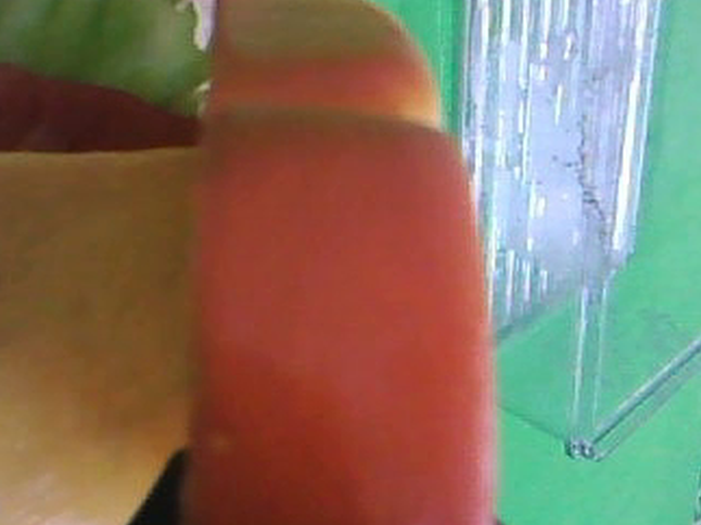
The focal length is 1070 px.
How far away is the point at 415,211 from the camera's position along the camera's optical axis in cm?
7.1

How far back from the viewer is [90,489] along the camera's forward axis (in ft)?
0.532

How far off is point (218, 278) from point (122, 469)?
0.105 metres

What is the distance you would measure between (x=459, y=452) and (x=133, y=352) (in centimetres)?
9.8

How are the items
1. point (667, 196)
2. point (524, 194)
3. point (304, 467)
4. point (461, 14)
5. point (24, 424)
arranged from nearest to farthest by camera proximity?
1. point (304, 467)
2. point (24, 424)
3. point (461, 14)
4. point (524, 194)
5. point (667, 196)

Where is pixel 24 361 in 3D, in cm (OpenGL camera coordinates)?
(-4.6, -1.4, -15.0)

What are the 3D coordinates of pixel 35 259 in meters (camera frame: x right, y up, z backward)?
(-0.044, 0.000, -0.147)

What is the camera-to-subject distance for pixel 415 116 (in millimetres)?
86

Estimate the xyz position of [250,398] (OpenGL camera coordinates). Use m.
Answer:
(-0.006, -0.008, -0.066)

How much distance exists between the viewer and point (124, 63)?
0.162 metres

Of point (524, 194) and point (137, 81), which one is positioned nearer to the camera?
point (137, 81)

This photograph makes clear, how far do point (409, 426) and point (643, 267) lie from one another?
1.187 feet

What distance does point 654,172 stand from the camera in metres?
0.416

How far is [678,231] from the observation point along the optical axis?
1.382ft

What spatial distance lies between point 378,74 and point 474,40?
0.699 ft

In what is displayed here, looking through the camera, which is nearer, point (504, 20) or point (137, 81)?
point (137, 81)

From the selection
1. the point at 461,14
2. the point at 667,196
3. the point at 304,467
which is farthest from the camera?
the point at 667,196

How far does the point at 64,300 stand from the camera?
150mm

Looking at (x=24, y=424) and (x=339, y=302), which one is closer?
(x=339, y=302)

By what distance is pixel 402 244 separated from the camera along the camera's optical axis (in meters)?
0.070

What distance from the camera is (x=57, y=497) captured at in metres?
0.160

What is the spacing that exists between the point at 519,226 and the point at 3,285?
0.203 meters
